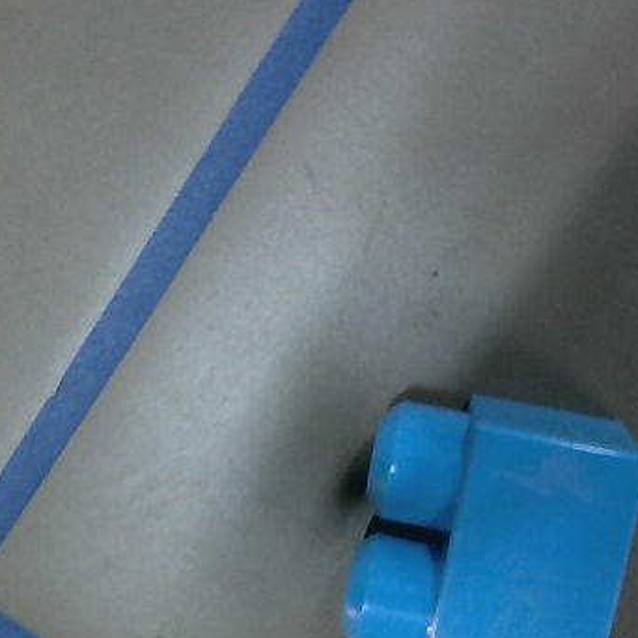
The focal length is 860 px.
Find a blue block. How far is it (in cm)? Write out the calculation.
Position in the image: (484, 633)
Opposite edges: (350, 578), (610, 628)
Span in pixels = sqrt((610 - 350)^2 + (628 - 578)^2) = 265 px
Real span ≈ 5.8 cm
Depth = focal length * real span / span in pixels = 860 * 5.8 / 265 = 18.8 cm
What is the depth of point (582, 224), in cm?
20.3
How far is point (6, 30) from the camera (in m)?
0.199
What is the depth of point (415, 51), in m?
0.198
